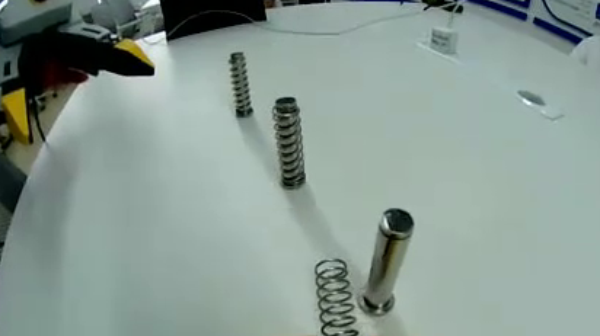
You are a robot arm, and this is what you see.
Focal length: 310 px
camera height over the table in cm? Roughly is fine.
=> approx. 13 cm
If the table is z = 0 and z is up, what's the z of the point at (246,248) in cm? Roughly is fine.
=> approx. 0 cm
